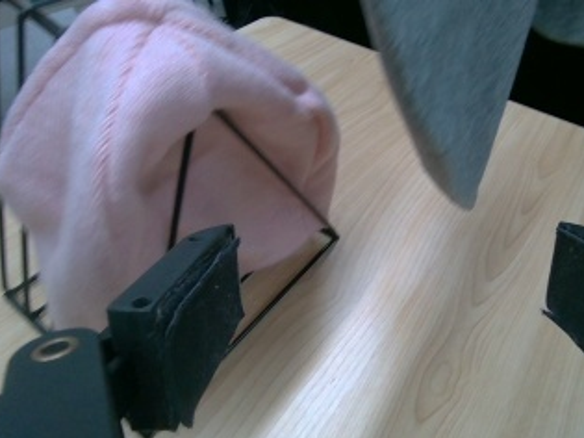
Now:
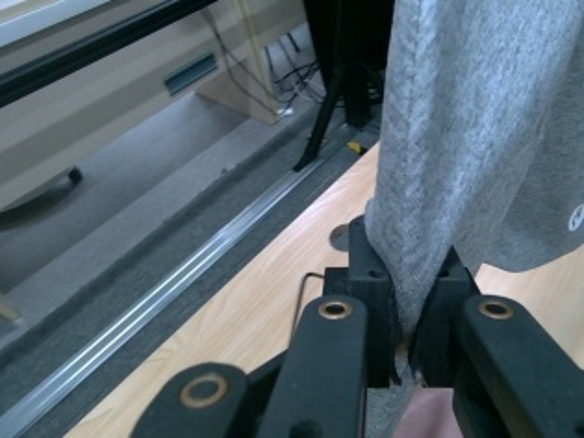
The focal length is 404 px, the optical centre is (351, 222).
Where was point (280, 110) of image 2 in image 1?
hidden
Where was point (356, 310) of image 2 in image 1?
on the gripper
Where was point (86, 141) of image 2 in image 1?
out of view
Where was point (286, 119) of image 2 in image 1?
hidden
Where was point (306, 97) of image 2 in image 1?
hidden
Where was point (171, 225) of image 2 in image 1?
hidden
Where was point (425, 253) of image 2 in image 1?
moved
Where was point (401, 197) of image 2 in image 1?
moved
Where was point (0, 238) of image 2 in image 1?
out of view
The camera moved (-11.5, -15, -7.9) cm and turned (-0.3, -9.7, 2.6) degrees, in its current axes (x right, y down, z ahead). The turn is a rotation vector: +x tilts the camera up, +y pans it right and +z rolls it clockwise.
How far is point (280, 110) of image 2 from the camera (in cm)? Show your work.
In image 1: hidden, so can't triangulate
Depth ≈ 180.7 cm
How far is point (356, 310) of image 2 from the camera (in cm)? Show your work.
In image 1: it moves with the camera, so can't triangulate
Depth ≈ 7.4 cm
